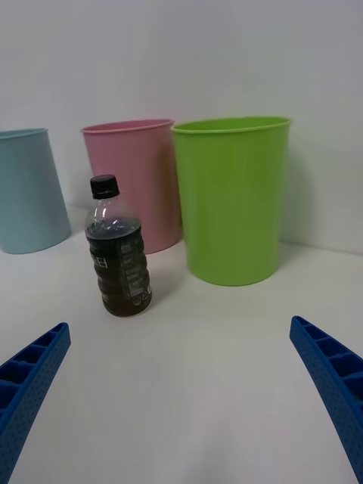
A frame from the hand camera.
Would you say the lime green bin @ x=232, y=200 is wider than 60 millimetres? Yes.
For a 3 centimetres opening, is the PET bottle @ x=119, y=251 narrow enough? No.
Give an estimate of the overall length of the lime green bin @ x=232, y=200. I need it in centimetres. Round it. About 27 centimetres.
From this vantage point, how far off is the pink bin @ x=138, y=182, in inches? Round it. Looks like 19 inches.
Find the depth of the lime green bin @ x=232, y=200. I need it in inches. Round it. Around 15 inches.
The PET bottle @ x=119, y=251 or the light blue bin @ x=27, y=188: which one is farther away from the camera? Looks like the light blue bin.
